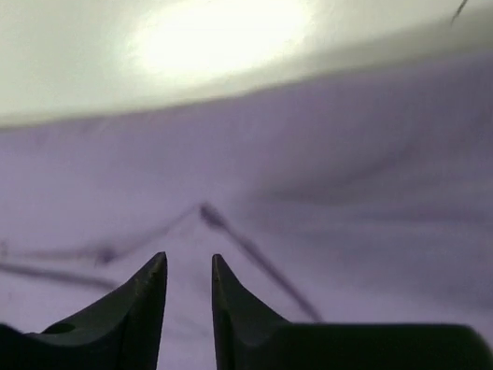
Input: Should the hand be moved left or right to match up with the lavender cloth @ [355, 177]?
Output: right
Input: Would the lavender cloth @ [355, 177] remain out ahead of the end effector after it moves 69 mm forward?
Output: no
